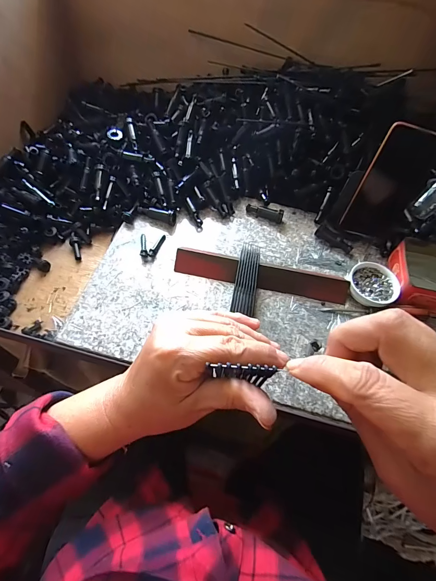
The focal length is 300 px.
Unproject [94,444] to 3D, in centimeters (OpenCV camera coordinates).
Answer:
(-8.6, 10.7, 21.0)

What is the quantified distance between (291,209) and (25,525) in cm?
54.8

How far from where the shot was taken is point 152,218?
522 millimetres

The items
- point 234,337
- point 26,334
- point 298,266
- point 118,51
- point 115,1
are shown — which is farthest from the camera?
point 118,51

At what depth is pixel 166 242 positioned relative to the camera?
0.503 m

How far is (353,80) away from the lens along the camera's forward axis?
546 mm

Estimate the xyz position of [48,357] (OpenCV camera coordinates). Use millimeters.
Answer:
(-433, 171, 773)

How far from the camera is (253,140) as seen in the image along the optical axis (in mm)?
555

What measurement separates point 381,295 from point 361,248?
0.368 feet

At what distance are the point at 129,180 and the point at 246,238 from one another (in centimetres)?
22.8

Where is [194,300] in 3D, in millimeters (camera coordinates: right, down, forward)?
(-34, 14, 440)

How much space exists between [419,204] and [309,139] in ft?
0.715

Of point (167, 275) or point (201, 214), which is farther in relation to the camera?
point (201, 214)

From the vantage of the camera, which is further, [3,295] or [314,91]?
[314,91]

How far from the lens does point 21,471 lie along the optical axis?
0.210 m

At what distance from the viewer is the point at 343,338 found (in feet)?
0.501

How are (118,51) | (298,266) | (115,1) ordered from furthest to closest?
(118,51), (115,1), (298,266)

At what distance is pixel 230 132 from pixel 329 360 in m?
0.528

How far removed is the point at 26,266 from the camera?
1.550ft

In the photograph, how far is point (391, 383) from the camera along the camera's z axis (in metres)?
0.129

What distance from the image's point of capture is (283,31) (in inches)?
21.85

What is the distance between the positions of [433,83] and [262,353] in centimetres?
66.0

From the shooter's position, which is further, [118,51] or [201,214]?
[118,51]
